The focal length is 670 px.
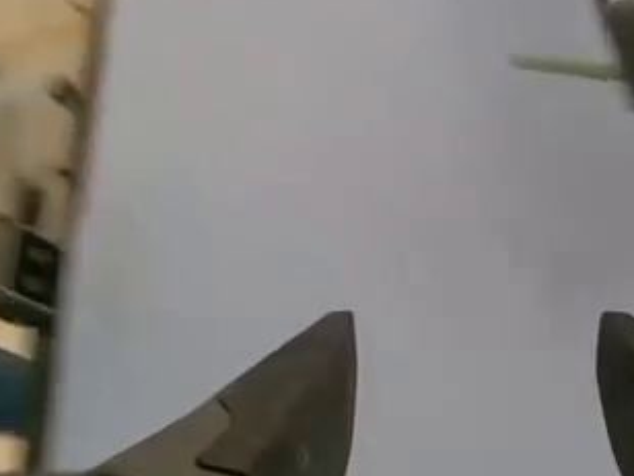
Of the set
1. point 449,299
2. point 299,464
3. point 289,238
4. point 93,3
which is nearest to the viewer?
point 299,464

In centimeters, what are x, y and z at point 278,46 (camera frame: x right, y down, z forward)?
(-2.4, -12.7, 44.7)

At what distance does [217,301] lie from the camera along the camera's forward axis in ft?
1.231

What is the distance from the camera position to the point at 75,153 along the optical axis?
459 mm

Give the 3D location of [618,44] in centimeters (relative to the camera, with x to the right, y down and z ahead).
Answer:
(9.7, -6.2, 20.1)

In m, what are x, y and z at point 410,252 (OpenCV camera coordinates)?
(0.050, 0.008, 0.349)

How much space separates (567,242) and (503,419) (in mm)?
94

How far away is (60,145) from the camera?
467 mm

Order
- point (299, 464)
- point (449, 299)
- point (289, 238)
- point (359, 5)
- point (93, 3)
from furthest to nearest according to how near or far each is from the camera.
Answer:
point (93, 3) > point (359, 5) > point (289, 238) > point (449, 299) > point (299, 464)

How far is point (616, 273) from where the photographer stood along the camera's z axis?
30.6cm

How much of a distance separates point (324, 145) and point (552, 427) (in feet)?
0.674

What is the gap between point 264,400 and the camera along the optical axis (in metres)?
0.074

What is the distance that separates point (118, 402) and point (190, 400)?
4.2 centimetres

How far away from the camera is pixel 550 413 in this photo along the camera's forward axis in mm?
290

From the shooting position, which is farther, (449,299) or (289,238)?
(289,238)

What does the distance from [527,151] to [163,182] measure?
0.220 m

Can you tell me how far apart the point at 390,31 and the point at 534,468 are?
27.6cm

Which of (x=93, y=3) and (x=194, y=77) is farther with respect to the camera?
(x=93, y=3)

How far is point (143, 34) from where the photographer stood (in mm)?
496

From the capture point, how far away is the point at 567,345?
0.300 meters

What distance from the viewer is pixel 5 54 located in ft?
5.980

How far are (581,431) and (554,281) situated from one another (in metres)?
0.073

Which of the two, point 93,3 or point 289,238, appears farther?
point 93,3
